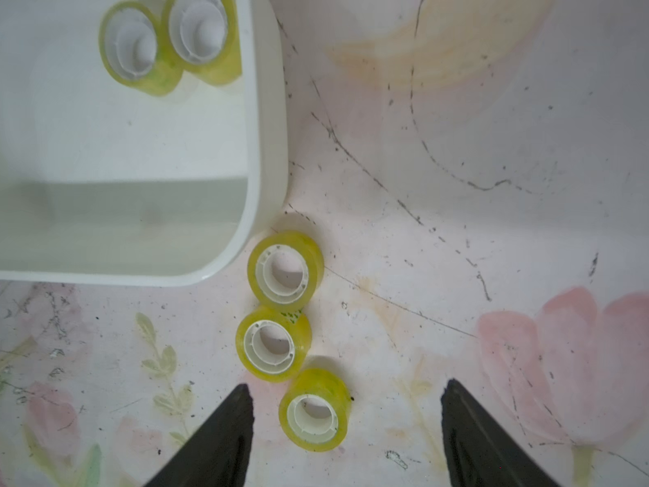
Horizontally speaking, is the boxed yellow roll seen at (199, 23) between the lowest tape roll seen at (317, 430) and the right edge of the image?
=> No.
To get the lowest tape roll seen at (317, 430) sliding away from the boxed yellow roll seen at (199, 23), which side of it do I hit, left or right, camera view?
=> Left.
